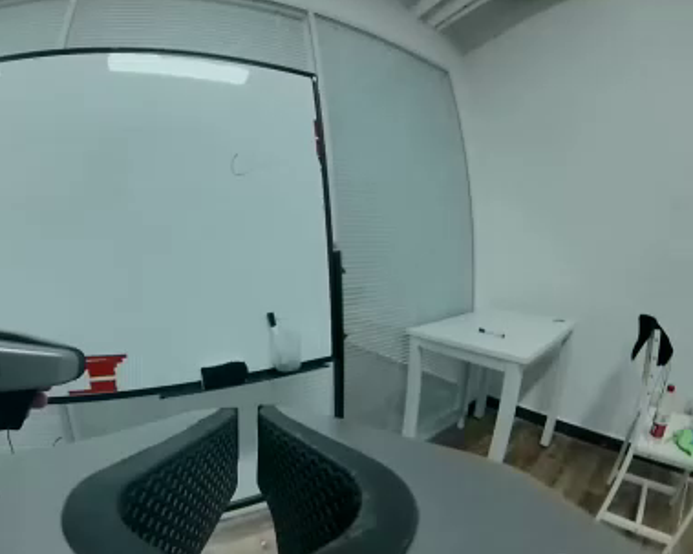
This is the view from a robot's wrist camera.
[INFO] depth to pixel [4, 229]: 29.5 cm
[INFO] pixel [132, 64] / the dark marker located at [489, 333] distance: 167.6 cm
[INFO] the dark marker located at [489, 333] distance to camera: 131.2 cm
